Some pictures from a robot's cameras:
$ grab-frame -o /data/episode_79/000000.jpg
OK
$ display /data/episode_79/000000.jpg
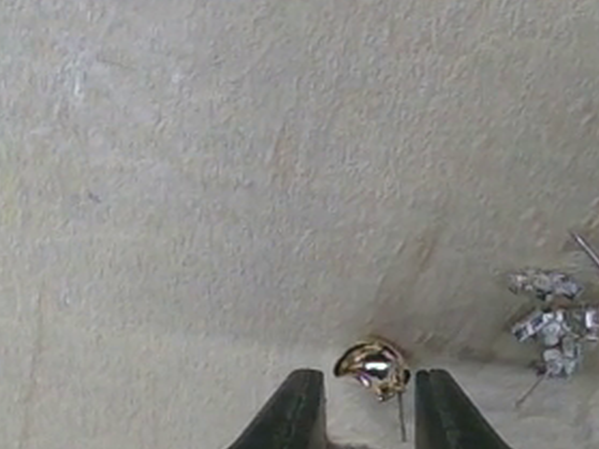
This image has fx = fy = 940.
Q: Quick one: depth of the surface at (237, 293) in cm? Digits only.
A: 16.0
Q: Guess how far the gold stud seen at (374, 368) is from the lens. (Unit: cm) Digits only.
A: 15.9
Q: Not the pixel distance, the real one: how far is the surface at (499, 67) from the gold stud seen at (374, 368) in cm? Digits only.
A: 5.6
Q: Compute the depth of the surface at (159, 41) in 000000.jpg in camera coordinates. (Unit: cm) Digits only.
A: 14.3
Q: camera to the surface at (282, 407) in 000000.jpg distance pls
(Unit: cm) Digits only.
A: 12.4
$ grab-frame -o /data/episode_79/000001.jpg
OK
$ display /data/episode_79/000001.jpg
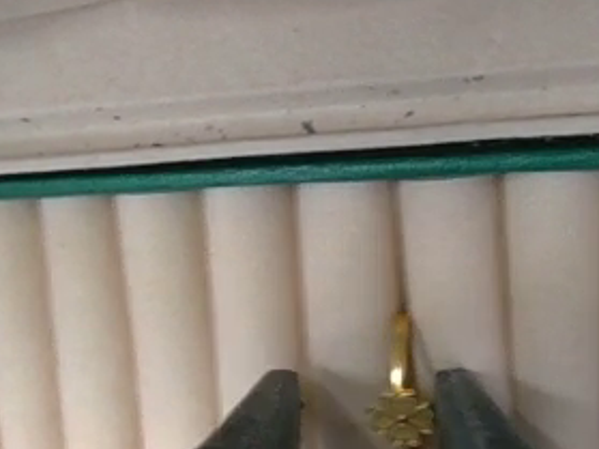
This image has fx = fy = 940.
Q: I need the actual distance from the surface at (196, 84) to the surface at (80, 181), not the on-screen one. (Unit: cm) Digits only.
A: 2.9
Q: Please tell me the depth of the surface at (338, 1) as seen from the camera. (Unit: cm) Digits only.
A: 13.5
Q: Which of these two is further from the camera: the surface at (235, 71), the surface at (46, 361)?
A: surface at (46, 361)
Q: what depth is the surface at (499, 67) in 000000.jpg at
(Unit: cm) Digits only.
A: 13.4
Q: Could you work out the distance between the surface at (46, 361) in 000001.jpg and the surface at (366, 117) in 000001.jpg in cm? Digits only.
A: 7.5
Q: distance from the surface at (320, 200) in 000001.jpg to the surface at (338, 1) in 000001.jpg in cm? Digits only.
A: 3.0
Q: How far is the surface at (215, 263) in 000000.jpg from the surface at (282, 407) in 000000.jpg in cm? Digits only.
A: 4.1
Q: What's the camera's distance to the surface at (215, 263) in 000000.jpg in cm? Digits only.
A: 15.8
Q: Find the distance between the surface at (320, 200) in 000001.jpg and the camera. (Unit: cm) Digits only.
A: 14.6
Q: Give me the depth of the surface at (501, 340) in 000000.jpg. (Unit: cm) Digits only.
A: 15.4
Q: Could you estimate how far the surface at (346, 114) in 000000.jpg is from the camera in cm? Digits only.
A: 14.2
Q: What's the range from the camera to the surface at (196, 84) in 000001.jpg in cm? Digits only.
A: 14.5
